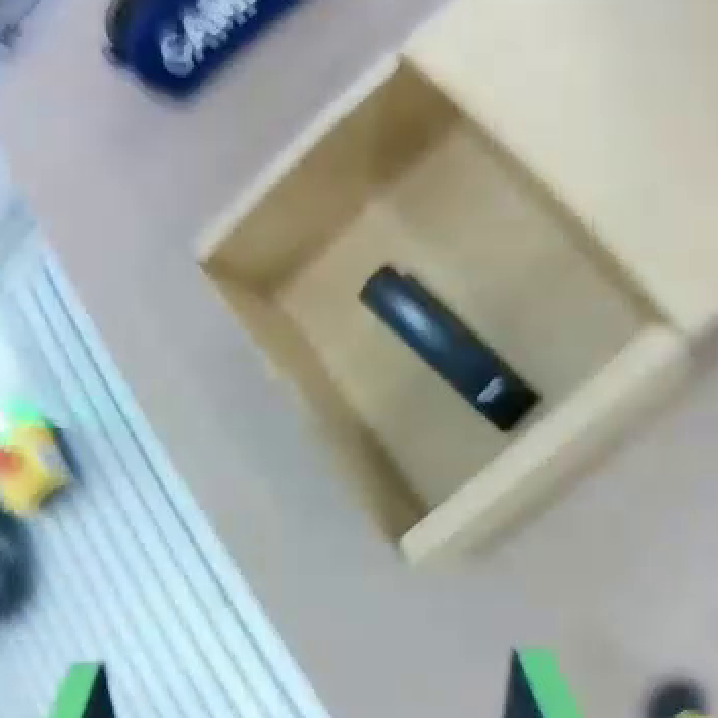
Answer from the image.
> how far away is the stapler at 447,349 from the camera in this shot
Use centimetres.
Depth: 41.4 centimetres.
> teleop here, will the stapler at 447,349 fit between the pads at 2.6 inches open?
Yes.
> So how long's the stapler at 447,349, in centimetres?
It's about 12.0 centimetres long.
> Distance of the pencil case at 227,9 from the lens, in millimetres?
The camera is 512 millimetres from the pencil case at 227,9.
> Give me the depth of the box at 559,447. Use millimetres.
About 343 millimetres.
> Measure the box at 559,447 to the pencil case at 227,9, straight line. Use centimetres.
43.0 centimetres
